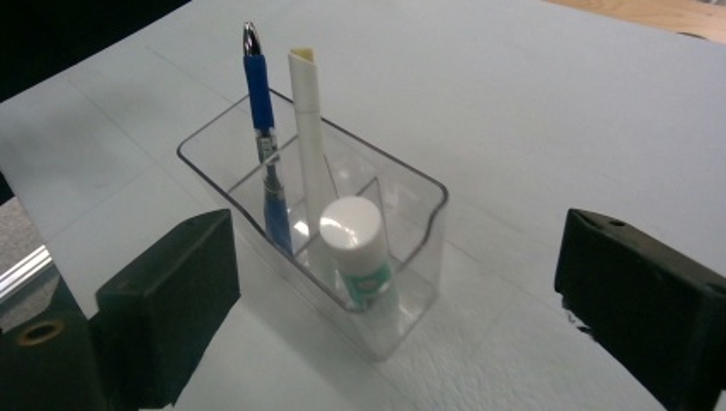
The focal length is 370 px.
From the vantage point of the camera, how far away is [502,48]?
0.355 m

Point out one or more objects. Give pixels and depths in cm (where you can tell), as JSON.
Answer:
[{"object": "blue pen", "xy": [261, 112], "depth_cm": 20.1}, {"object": "white marker", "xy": [310, 129], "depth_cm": 18.0}, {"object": "clear plastic holder", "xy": [403, 257]}, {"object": "small white-capped bottle", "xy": [355, 249], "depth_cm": 14.3}]

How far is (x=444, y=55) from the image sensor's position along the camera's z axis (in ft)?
1.189

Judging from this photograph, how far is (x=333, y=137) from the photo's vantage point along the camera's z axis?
7.28 inches

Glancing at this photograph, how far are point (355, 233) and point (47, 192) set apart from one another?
34.0cm

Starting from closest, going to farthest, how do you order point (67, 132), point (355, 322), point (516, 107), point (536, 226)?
1. point (355, 322)
2. point (536, 226)
3. point (516, 107)
4. point (67, 132)

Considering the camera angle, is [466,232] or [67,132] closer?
[466,232]

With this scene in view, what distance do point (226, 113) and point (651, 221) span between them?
0.264 meters

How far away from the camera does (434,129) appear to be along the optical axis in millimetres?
307

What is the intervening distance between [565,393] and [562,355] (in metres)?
0.019

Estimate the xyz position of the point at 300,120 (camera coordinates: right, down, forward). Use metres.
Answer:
(-0.029, -0.041, 0.178)

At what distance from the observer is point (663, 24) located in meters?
0.367

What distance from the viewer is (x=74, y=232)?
30.3 cm

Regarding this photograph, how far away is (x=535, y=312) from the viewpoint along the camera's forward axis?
0.695ft

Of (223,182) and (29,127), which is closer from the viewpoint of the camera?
(223,182)

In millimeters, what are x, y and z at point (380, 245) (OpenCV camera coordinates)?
(8, 16, 149)

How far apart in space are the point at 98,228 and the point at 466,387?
30.0 cm

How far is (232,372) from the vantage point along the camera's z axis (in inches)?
8.63
